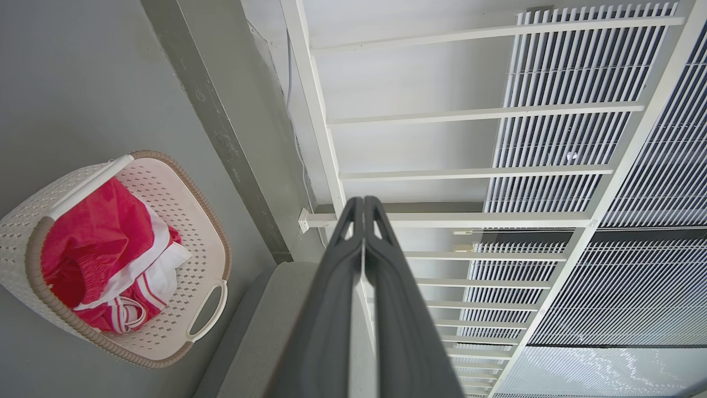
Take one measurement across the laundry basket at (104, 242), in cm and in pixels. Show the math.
Actual size ≈ 29.2 cm
Edges: (56, 180), (187, 350)
Size in the image = √((187 - 56)² + (350 - 180)²) = 215 px
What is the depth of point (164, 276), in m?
0.467
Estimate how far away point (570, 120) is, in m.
0.707
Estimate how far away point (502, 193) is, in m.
0.907
